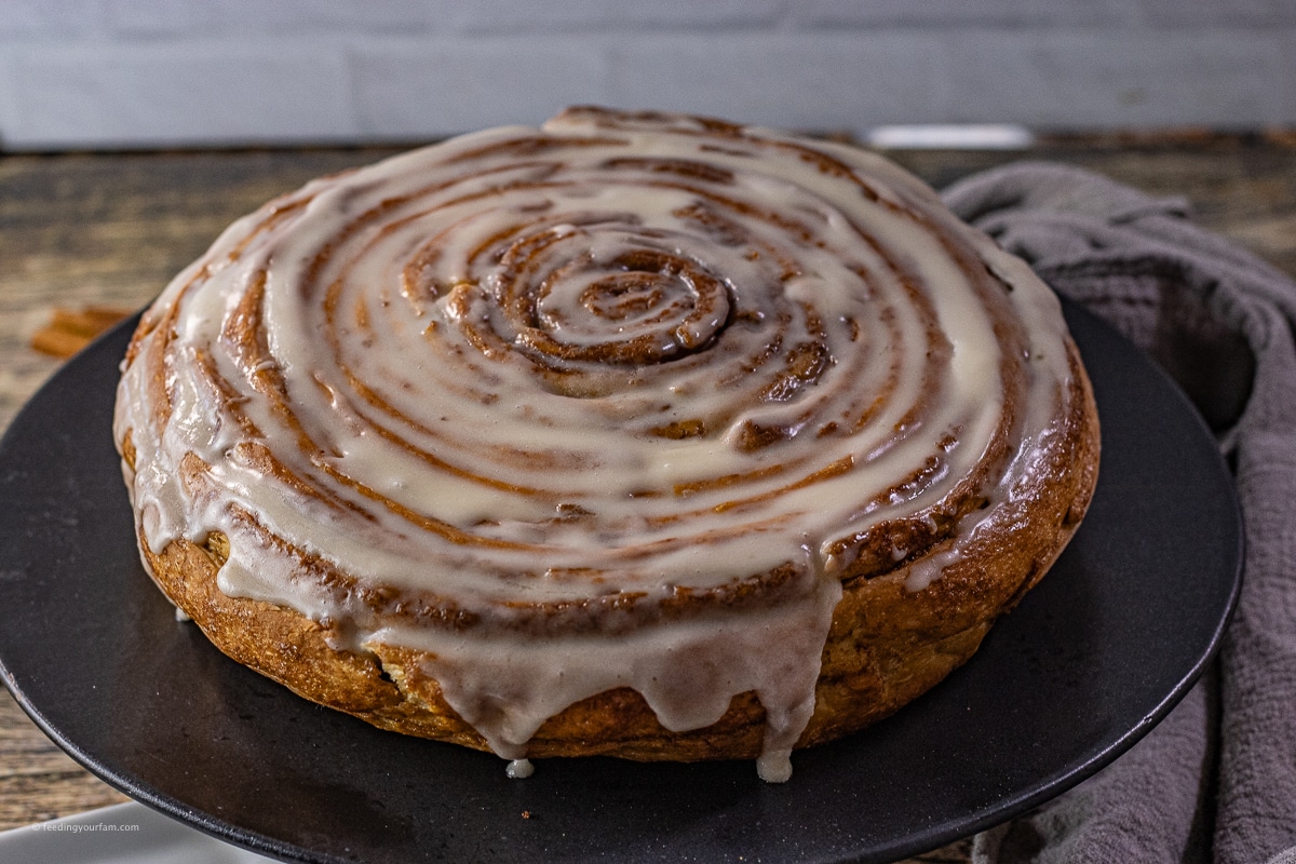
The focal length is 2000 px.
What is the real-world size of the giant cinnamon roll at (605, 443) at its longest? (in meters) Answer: 0.235 m
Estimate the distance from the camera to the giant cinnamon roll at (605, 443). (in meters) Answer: 0.475 m
